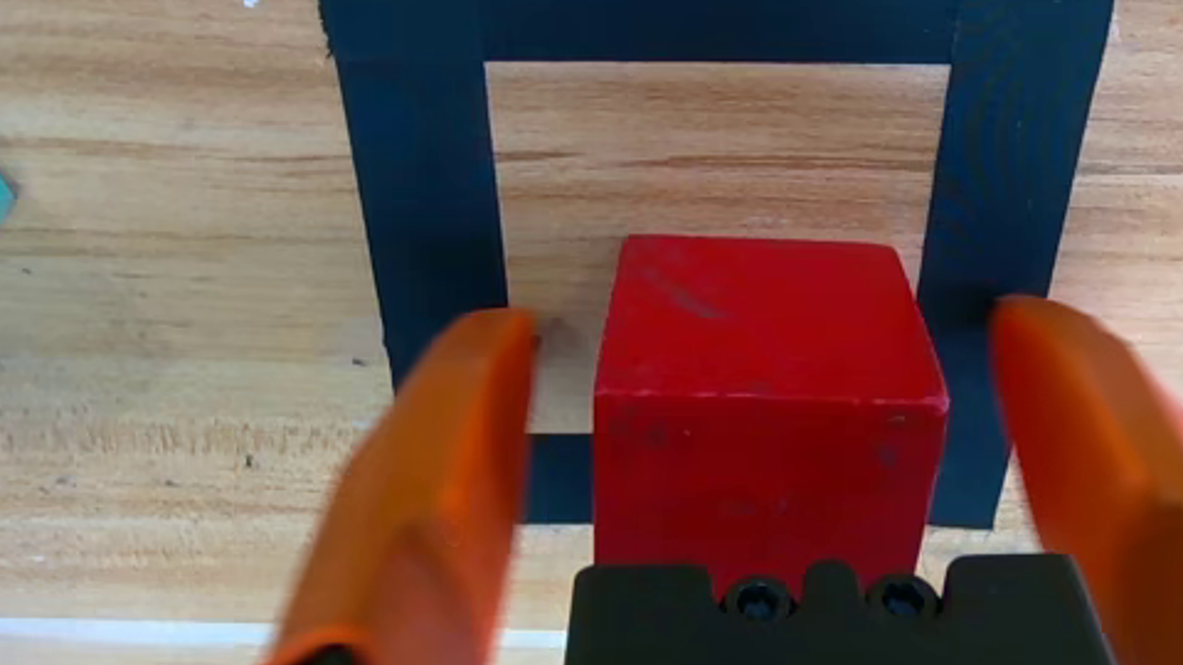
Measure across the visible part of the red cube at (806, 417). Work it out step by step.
Real span ≈ 3.9 cm
Endpoints: (594, 409), (944, 423)
Span in pixels = √((944 − 594)² + (423 − 409)²) = 350 px
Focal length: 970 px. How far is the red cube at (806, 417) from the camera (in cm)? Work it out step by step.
Distance = focal length × real span / span in pixels = 970 × 3.9 / 350 = 10.8 cm
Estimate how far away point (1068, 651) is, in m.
0.069
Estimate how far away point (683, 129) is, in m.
0.134
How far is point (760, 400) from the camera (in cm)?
10.8
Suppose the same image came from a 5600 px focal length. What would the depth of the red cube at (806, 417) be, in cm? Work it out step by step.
Distance = focal length × real span / span in pixels = 5600 × 3.9 / 350 = 62.4 cm
